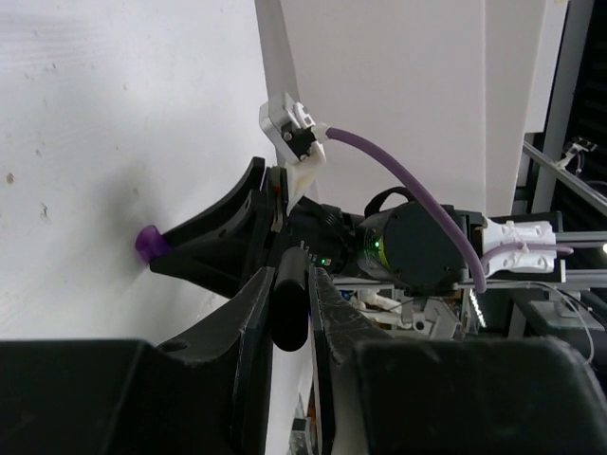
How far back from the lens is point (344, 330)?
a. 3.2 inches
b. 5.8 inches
a
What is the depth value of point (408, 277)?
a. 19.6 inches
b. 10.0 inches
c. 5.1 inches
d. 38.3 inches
b
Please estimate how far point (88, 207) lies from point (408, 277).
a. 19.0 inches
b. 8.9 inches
b
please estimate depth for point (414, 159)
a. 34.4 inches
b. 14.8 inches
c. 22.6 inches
a
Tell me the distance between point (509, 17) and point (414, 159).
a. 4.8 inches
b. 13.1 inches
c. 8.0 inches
b
